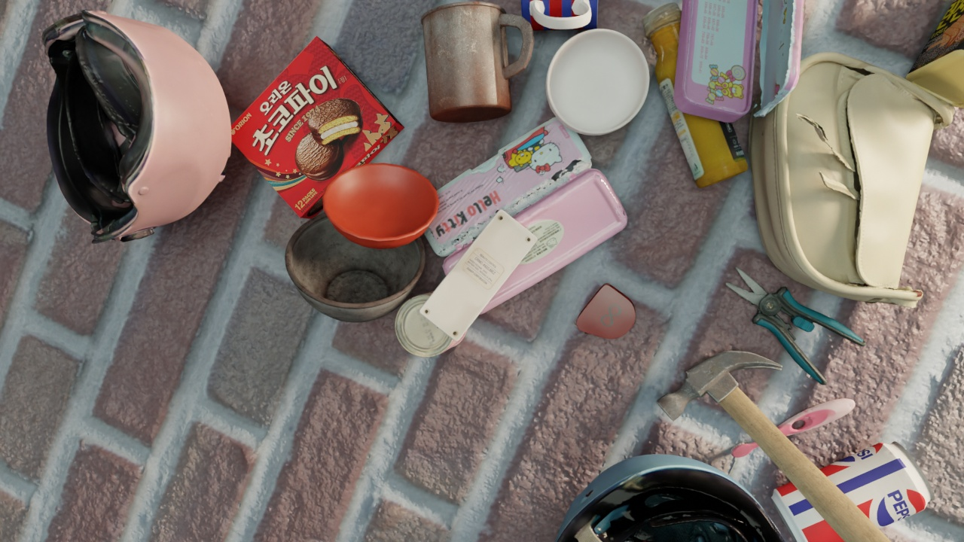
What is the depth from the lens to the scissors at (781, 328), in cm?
71.5
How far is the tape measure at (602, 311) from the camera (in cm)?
74.7
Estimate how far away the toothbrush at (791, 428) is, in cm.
72.3
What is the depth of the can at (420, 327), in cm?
75.0
